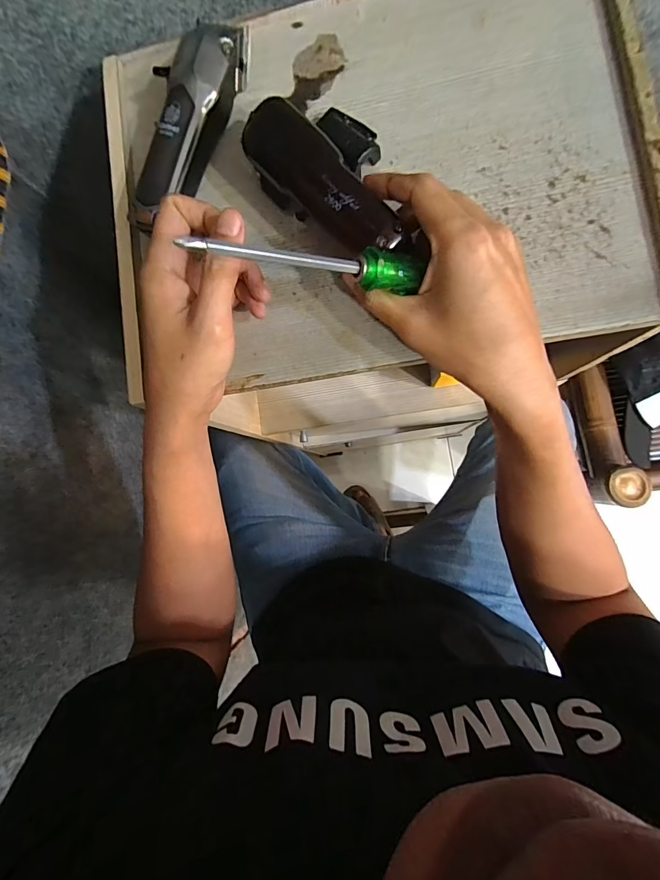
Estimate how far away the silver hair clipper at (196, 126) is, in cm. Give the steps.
Opposite edges: (180, 41), (148, 231)
Physical size ≈ 14.7 cm
Apparent size = sqrt((180 - 148)^2 + (231 - 41)^2) = 193 px
Focal length ≈ 400 px
Depth = focal length * physical size / apparent size = 400 * 14.7 / 193 = 30.5 cm
